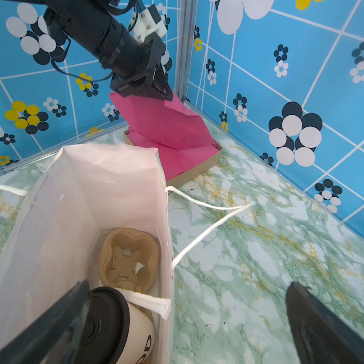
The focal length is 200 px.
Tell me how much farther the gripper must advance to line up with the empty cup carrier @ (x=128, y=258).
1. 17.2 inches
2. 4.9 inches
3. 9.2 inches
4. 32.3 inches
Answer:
3
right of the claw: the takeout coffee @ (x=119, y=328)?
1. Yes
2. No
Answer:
2
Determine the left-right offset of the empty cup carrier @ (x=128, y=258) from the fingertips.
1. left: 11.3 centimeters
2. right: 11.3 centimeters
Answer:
1
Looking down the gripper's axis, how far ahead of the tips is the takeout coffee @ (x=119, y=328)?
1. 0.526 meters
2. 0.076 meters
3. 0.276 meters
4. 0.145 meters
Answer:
2
